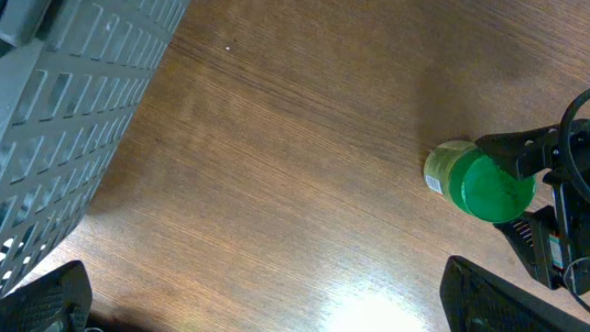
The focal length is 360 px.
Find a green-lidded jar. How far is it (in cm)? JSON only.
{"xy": [463, 177], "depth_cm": 30.8}
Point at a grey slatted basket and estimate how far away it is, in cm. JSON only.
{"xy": [55, 95], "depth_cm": 18.2}
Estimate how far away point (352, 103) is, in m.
0.388
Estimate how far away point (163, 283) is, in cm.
41.7
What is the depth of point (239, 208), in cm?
40.4
